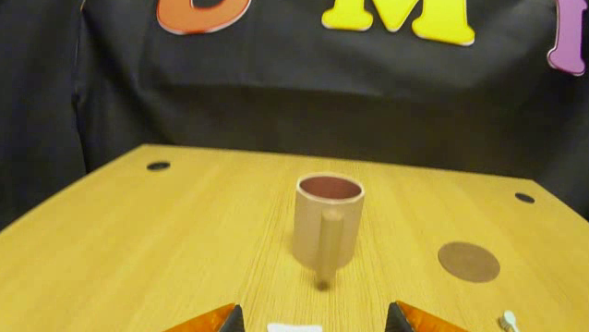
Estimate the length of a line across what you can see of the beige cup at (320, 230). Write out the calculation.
Physical size ≈ 6.8 cm
Opposite edges: (293, 228), (357, 234)
Size in pixels = √((357 − 293)² + (234 − 228)²) = 64 px
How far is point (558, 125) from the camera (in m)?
0.561
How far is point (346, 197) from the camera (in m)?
0.352
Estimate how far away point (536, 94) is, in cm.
54.3
